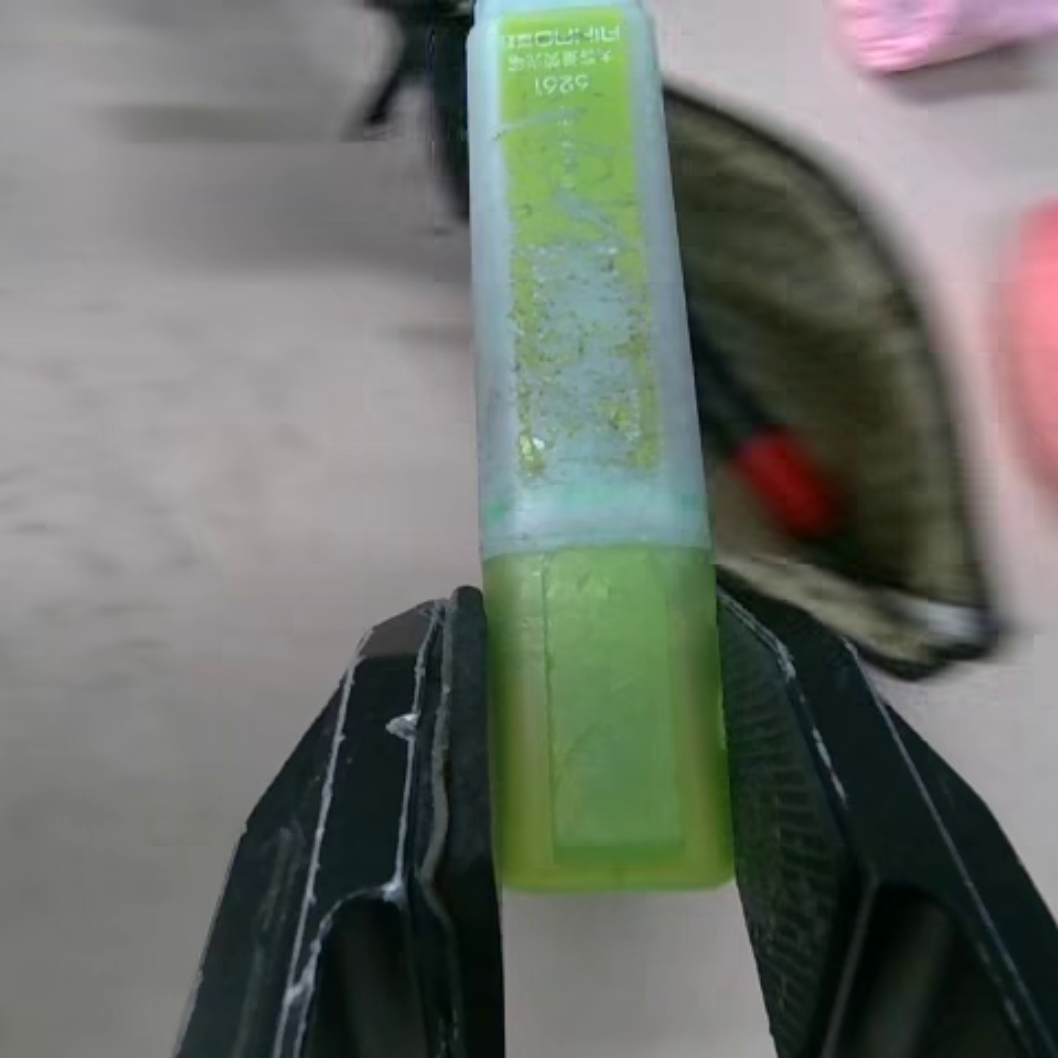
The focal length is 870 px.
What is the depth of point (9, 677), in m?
0.181
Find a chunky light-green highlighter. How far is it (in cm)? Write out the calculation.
Position in the image: (591, 397)
Endpoints: (479, 451), (699, 438)
Apparent span = √((699 − 479)² + (451 − 438)²) = 220 px
True span ≈ 2.5 cm
Depth = focal length × true span ÷ apparent span = 870 × 2.5 ÷ 220 = 9.9 cm
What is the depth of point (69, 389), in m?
0.209
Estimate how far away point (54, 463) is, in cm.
20.1
